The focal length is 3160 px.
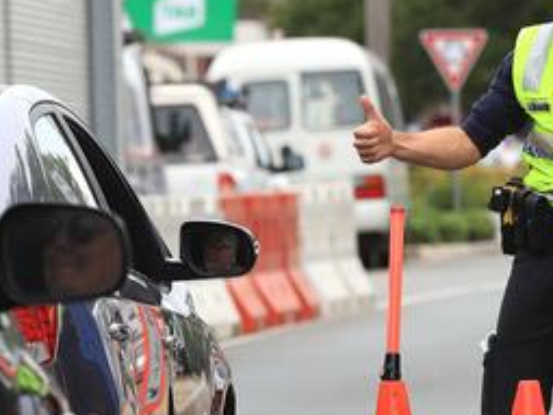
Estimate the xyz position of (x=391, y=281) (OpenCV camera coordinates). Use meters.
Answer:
(0.28, 0.18, 7.67)

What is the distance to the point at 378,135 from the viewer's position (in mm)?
8283

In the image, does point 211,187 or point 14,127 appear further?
point 211,187

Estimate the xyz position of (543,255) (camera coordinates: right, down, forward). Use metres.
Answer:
(0.73, 0.13, 8.65)

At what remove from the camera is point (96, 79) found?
27.3 m

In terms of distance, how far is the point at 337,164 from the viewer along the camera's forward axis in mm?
40125

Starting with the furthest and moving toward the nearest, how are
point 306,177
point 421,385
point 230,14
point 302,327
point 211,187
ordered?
point 230,14 → point 306,177 → point 211,187 → point 302,327 → point 421,385

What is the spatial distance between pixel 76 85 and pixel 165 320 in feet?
62.1

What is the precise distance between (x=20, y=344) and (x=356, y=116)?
36141 millimetres

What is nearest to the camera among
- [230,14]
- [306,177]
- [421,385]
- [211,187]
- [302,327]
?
[421,385]

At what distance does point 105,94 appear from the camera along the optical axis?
27351 mm

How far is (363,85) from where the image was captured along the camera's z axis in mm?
40605

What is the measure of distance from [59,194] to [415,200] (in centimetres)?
4373

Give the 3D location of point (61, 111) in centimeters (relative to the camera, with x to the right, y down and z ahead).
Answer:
(-55, -25, 815)

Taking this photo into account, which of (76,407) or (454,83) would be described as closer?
(76,407)

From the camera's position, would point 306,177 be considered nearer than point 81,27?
No

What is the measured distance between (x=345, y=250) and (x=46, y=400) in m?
23.1

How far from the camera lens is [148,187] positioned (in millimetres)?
30730

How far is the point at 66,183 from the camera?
7.82 m

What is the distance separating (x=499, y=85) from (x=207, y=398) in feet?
3.97

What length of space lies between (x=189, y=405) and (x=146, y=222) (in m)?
0.50

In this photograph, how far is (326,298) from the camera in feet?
87.0

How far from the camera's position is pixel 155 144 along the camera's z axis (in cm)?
3242
